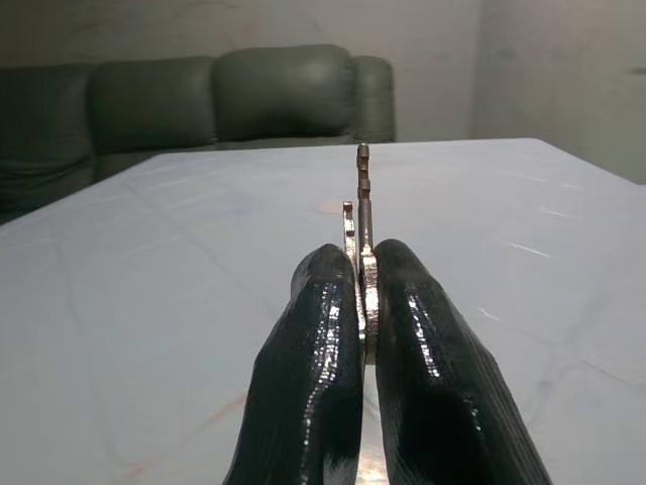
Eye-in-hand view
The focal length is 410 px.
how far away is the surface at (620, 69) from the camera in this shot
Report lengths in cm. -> 86.4 centimetres
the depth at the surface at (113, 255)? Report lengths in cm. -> 37.2 centimetres
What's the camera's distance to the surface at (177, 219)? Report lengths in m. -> 0.454 metres
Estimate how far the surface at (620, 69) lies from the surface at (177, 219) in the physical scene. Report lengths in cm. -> 95.3 centimetres
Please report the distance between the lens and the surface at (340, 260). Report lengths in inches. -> 3.3 inches
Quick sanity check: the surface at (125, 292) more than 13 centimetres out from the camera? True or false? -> true
